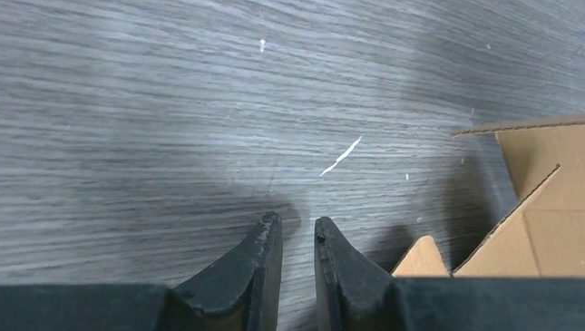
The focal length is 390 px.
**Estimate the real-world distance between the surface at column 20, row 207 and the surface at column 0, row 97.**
roughly 29 mm

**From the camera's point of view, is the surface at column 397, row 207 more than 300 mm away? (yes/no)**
no

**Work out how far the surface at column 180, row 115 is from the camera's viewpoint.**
roughly 128 mm

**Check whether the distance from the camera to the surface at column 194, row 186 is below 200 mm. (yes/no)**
yes

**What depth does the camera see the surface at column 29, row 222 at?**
roughly 109 mm

